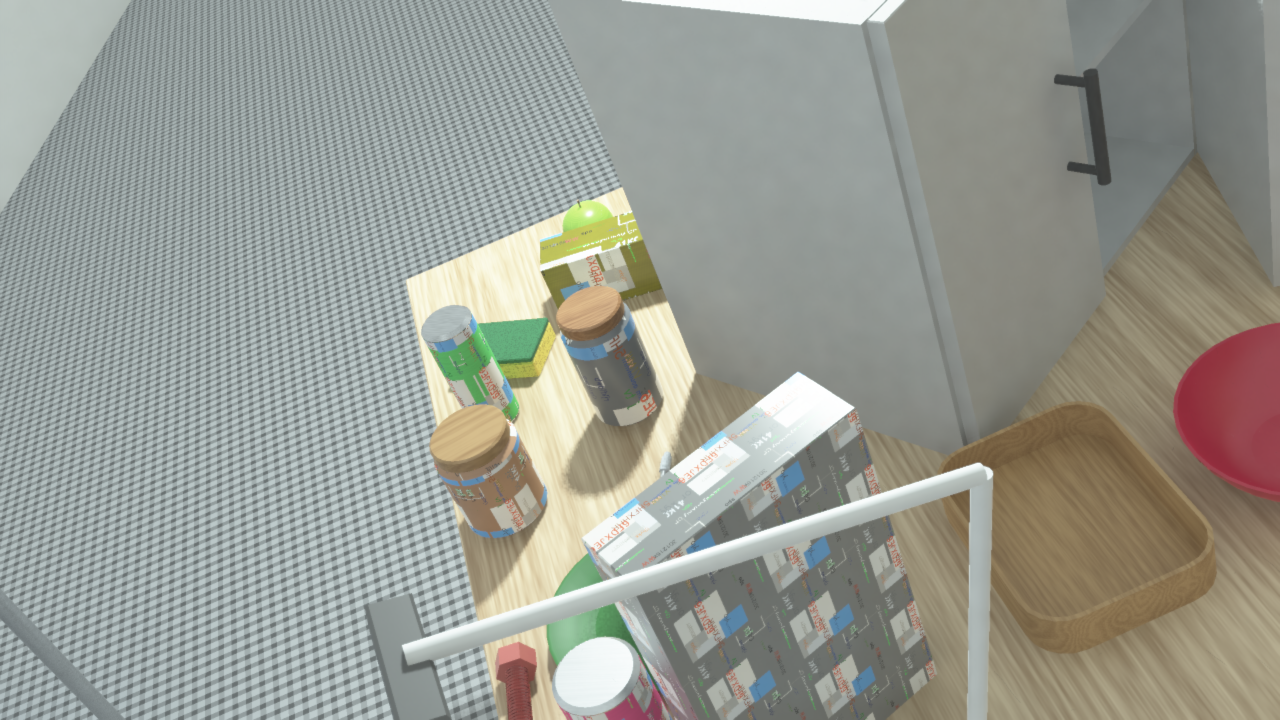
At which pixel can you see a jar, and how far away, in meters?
[488, 471], 1.231 meters

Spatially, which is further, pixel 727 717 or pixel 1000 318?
pixel 1000 318

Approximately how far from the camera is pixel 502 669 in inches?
44.79

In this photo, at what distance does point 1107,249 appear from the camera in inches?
51.33

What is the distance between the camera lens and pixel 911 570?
3.647 feet

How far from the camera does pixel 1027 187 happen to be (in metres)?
1.108

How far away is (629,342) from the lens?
1.292m

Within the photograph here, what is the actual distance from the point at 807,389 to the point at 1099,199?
61.3 cm

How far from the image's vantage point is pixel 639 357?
4.294 ft

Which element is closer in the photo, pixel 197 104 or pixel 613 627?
pixel 613 627

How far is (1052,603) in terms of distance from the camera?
1.043m

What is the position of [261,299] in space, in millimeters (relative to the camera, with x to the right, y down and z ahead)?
(-854, -137, 3142)

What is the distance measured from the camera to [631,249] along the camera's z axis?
4.783ft

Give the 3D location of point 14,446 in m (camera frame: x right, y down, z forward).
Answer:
(-1.355, 0.187, 3.014)

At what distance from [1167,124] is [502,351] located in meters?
0.705

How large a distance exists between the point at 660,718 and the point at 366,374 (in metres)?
1.895

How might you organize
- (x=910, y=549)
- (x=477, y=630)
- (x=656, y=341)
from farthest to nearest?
(x=656, y=341) → (x=910, y=549) → (x=477, y=630)

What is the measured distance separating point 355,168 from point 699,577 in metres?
2.796

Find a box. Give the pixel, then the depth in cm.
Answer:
(783, 605), 89.7 cm
